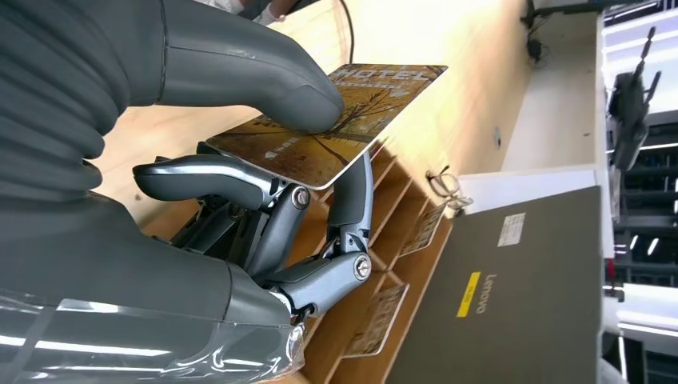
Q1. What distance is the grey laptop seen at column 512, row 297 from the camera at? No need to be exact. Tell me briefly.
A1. 389 mm or so.

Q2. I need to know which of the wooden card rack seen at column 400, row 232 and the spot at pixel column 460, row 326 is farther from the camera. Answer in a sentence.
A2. It's the spot at pixel column 460, row 326.

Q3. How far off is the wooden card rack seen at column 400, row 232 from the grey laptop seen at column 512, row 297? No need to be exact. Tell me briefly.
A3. Roughly 187 mm.

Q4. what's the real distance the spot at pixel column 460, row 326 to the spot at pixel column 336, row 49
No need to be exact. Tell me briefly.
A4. Somewhere around 375 mm.

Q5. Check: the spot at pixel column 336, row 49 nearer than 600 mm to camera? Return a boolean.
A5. true

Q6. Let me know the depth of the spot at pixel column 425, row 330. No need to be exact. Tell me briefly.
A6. Roughly 432 mm from the viewpoint.

